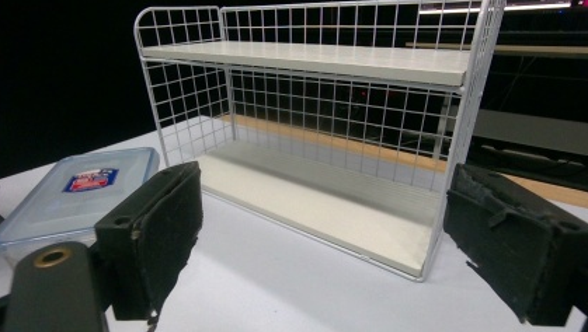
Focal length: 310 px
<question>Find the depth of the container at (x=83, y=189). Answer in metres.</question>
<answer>0.342 metres</answer>
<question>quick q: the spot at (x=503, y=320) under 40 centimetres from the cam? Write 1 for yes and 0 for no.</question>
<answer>1</answer>
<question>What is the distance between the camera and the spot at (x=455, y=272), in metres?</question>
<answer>0.306 metres</answer>
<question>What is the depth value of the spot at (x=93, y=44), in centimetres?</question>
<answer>67.2 centimetres</answer>
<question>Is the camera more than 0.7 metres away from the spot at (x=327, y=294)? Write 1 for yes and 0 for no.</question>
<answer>0</answer>
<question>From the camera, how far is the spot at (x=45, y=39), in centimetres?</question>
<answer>60.7 centimetres</answer>
